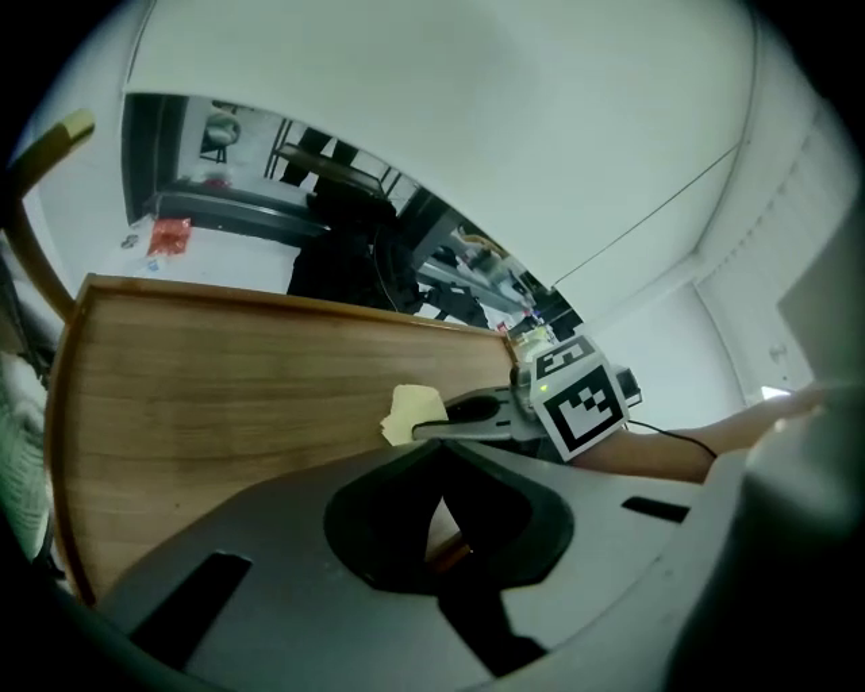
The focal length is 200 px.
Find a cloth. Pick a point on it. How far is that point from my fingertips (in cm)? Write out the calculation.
Where the fingertips would meet: pixel (451, 437), depth ~ 11.0 cm
Cloth: pixel (414, 414), depth ~ 20.1 cm
Ahead = object depth - fingertip depth = 20.1 - 11.0 = 9.1 cm
Right of the fingertips ~ -3.2 cm
Down from the fingertips ~ 1.9 cm
Straight-line distance = sqrt(ahead**2 + right**2 + down**2) = sqrt(9.1**2 + (-3.2)**2 + 1.9**2) = 9.8 cm
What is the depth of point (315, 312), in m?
0.19
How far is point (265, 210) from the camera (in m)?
0.45
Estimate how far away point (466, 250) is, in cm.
131.1
